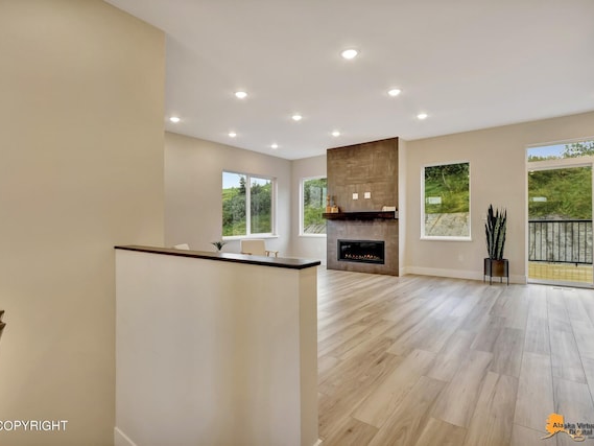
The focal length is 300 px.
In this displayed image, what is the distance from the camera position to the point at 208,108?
4.56 meters

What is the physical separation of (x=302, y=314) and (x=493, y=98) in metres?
4.70

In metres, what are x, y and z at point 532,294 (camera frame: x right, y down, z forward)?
(3.66, 1.11, 4.89)

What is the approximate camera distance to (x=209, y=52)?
3033 millimetres

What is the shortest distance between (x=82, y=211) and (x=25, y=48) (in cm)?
103

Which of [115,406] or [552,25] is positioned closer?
[115,406]

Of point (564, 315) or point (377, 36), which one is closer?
point (377, 36)

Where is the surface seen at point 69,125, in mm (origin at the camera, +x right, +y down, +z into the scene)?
(-1508, -642, 1957)

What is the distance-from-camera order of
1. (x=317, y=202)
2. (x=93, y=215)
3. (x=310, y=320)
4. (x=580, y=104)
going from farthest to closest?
(x=317, y=202)
(x=580, y=104)
(x=93, y=215)
(x=310, y=320)

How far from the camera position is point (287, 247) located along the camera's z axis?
854cm

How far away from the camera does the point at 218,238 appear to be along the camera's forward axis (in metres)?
6.62

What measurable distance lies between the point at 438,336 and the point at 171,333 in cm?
261

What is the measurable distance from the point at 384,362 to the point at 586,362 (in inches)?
64.8

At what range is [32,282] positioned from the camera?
5.94 ft

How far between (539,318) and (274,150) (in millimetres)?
5926

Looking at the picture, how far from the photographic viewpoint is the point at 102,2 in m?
2.19

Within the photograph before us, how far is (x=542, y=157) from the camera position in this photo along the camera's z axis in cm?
555

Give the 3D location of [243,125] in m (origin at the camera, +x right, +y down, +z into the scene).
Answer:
(-0.97, -1.75, 5.47)

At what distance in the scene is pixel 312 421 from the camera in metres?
1.31

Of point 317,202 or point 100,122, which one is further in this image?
point 317,202

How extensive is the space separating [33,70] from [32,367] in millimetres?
1836

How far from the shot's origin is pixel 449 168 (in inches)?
252

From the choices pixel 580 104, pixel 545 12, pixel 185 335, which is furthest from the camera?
pixel 580 104
